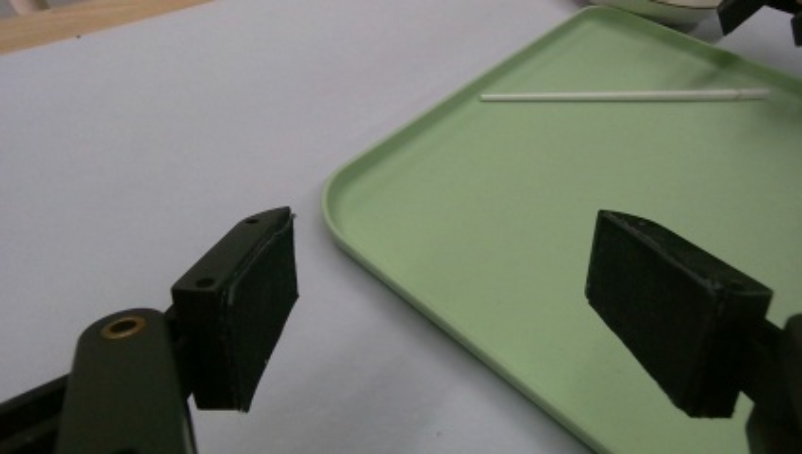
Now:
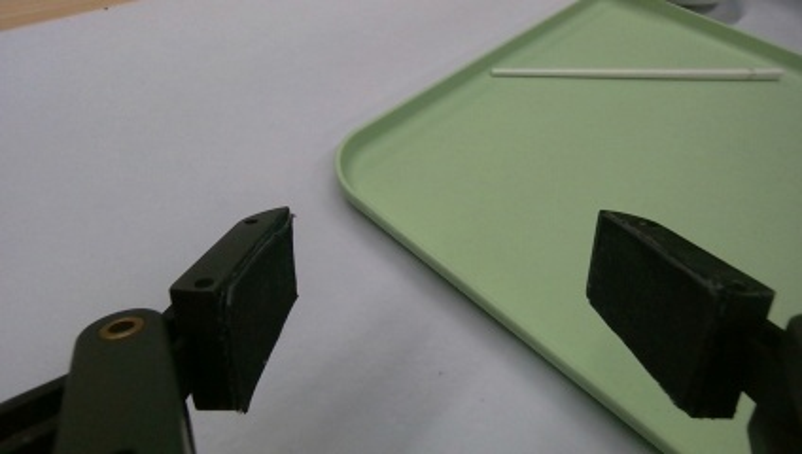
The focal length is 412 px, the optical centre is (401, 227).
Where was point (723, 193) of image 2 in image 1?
[719, 221]
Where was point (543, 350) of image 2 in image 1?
[545, 404]
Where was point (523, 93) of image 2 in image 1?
[513, 119]
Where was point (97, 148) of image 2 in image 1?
[68, 190]
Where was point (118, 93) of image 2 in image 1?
[91, 128]
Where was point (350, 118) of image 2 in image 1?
[337, 150]
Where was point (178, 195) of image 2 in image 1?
[155, 240]
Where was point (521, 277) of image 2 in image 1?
[518, 320]
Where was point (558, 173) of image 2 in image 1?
[553, 204]
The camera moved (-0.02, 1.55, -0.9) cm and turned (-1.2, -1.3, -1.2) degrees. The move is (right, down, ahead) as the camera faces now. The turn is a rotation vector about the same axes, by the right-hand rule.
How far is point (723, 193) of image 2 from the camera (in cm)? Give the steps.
Same point in image 1: (719, 221)
Lens distortion: small
Corrected for the turn = (719, 221) rotated by (1.2, 1.3, 1.2) degrees = (734, 219)
Shift in y = 219 - 193 = 26 px
Pixels from centre = 219 - 227 = -8 px
Depth = (focal length × move down - pixels from centre × move ahead) / shift = (412 × 1.55 - (-8) × (-0.9)) / 26 = (638.6 - 7.2) / 26 = 631.4 / 26 = 24.3 cm
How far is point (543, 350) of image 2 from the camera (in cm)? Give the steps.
Same point in image 1: (545, 404)
Lens distortion: small
Corrected for the turn = (545, 404) rotated by (1.2, 1.3, 1.2) degrees = (551, 398)
Shift in y = 398 - 350 = 48 px
Pixels from centre = 398 - 227 = 171 px
Depth = (focal length × move down - pixels from centre × move ahead) / shift = (412 × 1.55 - 171 × (-0.9)) / 48 = (638.6 - (-153.9)) / 48 = 792.5 / 48 = 16.5 cm
